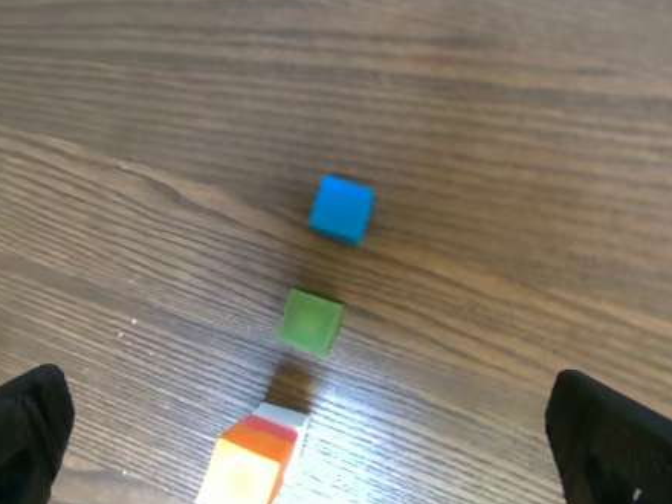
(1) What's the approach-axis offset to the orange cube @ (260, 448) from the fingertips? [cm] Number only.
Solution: 5.9
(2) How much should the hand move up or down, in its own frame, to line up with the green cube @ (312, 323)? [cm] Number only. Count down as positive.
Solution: 7.5
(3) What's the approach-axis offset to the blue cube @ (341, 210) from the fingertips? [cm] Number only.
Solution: 15.0
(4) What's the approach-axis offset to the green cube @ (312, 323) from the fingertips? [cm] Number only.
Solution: 12.0
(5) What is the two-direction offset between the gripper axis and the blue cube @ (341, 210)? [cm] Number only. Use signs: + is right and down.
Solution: [1.4, 2.9]
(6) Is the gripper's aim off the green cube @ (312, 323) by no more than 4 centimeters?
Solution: no
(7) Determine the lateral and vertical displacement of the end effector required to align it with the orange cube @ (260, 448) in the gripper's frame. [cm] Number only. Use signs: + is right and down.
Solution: [-1.9, 8.9]
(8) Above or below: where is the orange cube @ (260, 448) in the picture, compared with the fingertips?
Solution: below
